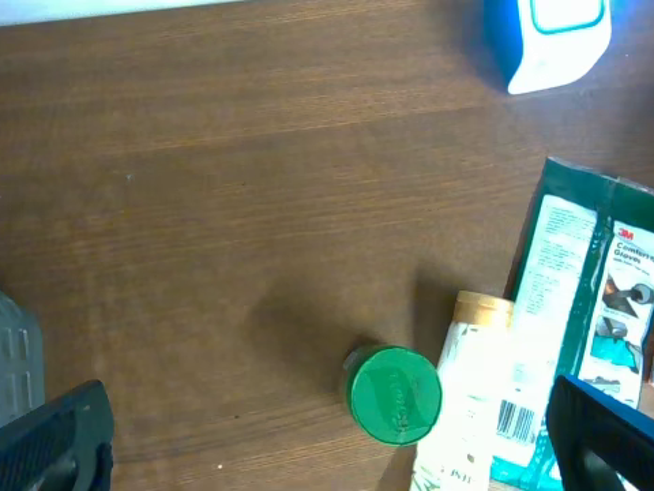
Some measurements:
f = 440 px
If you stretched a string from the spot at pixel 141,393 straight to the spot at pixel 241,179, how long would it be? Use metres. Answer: around 0.206m
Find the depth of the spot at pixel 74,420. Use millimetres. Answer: around 82mm
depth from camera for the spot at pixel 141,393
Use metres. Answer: around 0.371m
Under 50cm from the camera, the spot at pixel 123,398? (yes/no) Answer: yes
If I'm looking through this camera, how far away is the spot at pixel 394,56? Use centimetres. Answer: around 45.0cm
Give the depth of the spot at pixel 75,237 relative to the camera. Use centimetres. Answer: around 39.2cm
